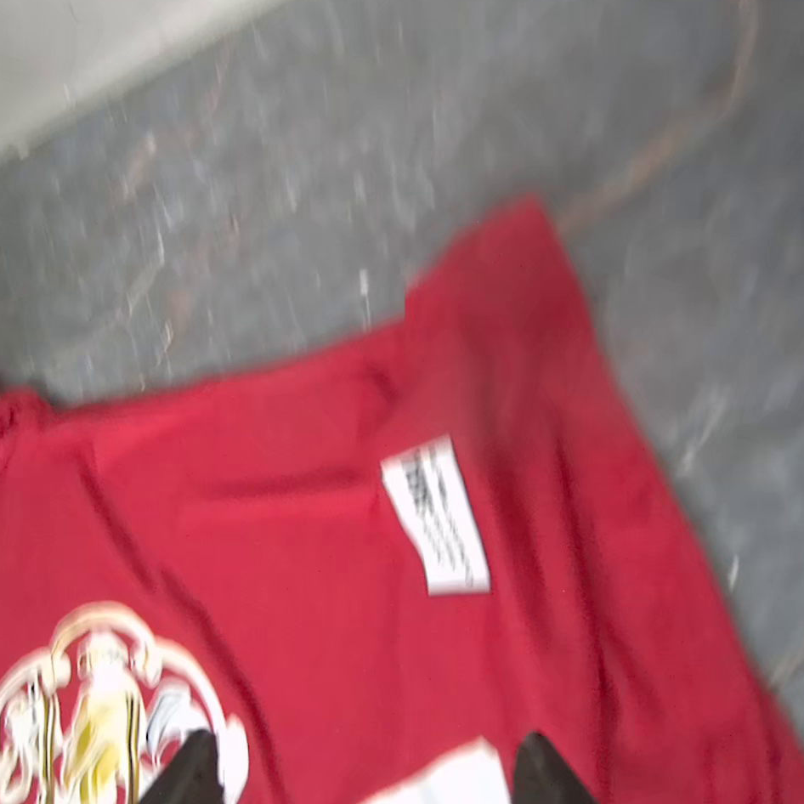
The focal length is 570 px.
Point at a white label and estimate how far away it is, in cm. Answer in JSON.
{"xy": [423, 481], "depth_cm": 21.2}
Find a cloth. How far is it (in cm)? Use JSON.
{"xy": [366, 559], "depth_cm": 24.0}
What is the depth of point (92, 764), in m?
0.282
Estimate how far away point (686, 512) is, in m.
0.197
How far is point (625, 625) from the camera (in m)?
0.199
